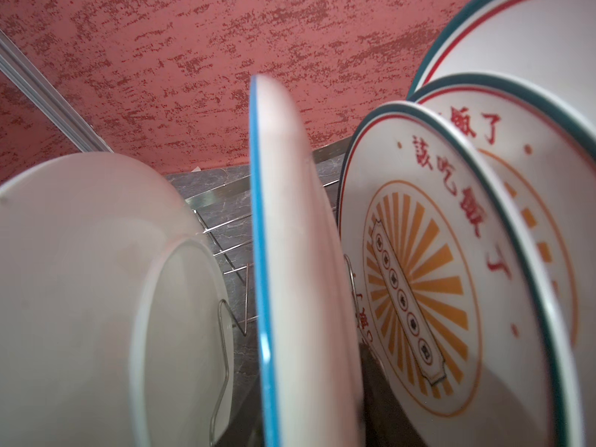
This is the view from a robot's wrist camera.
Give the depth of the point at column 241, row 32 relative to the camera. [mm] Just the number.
353
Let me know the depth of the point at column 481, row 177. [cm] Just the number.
6.6
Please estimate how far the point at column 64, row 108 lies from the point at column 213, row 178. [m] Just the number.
0.353
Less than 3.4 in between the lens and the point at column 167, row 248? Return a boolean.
false
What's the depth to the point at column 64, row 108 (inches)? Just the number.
21.8
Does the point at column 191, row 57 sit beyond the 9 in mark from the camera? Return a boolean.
true
